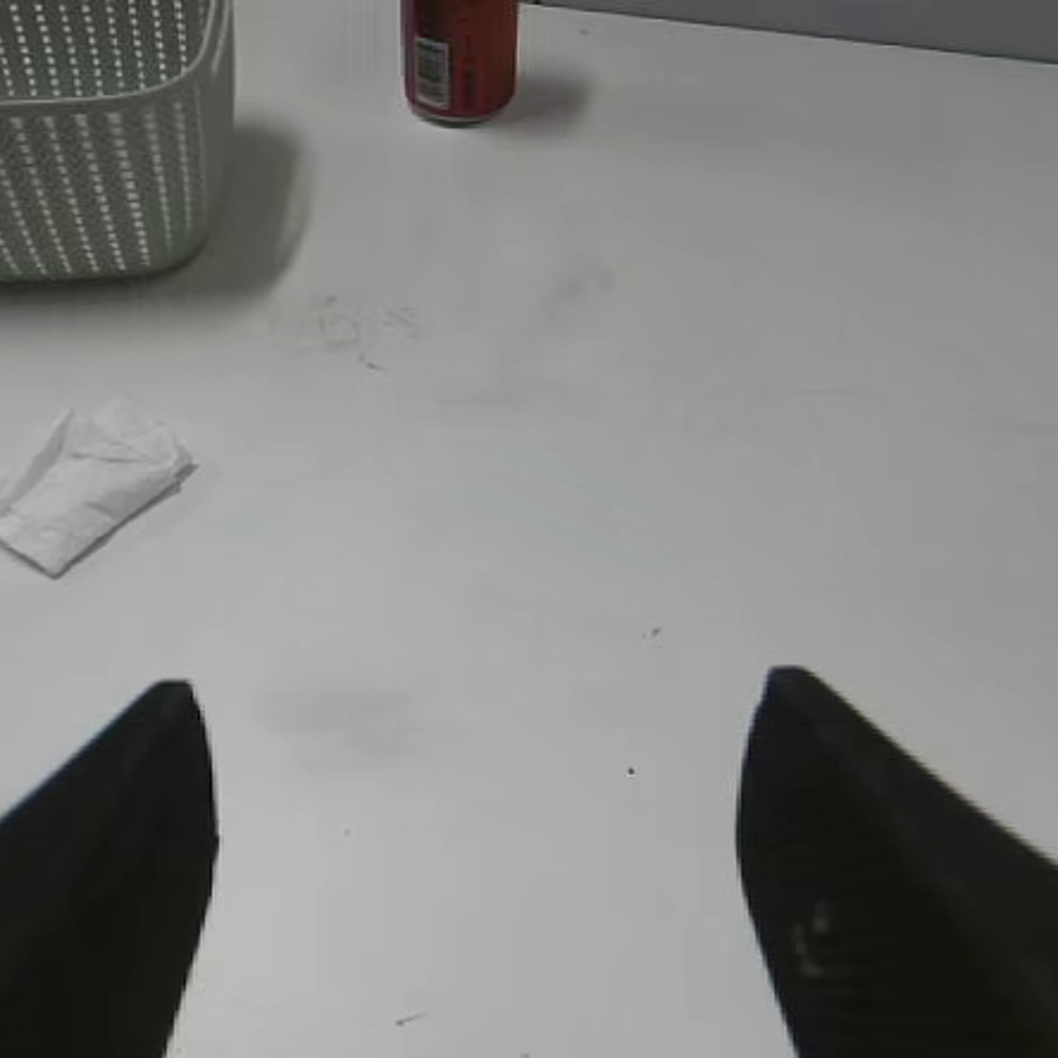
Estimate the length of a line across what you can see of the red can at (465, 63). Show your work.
Physical size ≈ 5.3 cm
Edge pixels: (403, 63), (515, 63)
Size in the image = 515 - 403 = 112 px
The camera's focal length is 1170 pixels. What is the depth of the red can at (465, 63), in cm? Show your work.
Distance from the camera = focal length × physical size / size in the image = 1170 × 5.3 / 112 = 55.4 cm
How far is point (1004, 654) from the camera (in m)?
0.383
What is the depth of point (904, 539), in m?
0.412
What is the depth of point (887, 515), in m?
0.419
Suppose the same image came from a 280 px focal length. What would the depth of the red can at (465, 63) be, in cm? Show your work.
Distance from the camera = focal length × physical size / size in the image = 280 × 5.3 / 112 = 13.2 cm
